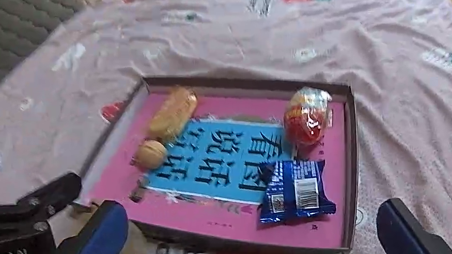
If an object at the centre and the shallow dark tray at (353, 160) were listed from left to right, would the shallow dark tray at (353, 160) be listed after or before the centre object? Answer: after
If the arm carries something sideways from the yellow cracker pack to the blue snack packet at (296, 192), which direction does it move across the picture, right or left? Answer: right
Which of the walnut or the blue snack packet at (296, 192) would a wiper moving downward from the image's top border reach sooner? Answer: the walnut
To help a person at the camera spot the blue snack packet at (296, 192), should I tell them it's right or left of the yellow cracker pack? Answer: right
